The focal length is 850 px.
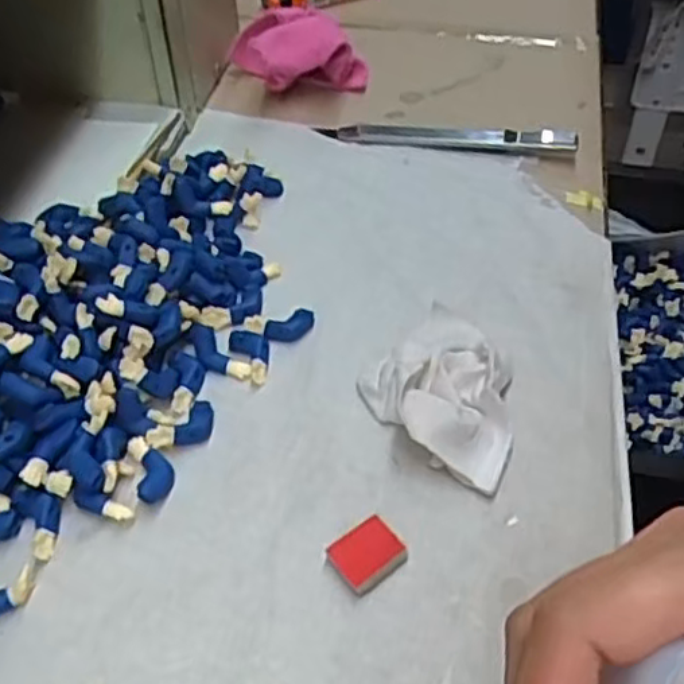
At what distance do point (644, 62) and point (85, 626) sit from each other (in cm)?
116.7

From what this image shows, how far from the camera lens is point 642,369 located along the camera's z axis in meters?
0.636

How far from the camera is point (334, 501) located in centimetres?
29.8

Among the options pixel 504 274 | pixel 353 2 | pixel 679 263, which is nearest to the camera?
pixel 504 274

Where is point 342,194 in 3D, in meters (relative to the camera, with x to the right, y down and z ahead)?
(0.000, -0.072, 0.418)

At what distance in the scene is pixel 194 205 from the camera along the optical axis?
0.392 m

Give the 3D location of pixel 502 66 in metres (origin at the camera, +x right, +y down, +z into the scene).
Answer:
(0.098, -0.168, 0.518)

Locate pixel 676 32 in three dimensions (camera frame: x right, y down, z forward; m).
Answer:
(0.454, -0.419, 1.148)

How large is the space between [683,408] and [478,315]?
0.325 m

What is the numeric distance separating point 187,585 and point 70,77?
11.02 inches

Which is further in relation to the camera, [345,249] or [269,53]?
[269,53]

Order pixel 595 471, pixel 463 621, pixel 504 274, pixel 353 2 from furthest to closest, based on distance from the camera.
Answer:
1. pixel 353 2
2. pixel 504 274
3. pixel 595 471
4. pixel 463 621

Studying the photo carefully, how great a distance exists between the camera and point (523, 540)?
0.288 m

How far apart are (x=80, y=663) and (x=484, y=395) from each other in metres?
0.163

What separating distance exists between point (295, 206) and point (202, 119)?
9.0cm

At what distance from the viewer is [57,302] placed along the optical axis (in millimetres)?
328

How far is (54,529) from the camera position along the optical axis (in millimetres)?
290

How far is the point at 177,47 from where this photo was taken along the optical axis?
431 millimetres

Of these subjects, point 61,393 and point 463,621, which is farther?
point 61,393

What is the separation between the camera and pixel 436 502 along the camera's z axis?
298mm

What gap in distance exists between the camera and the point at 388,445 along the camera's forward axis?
0.314m

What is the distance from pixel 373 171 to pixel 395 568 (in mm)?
222

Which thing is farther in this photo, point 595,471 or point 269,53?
point 269,53
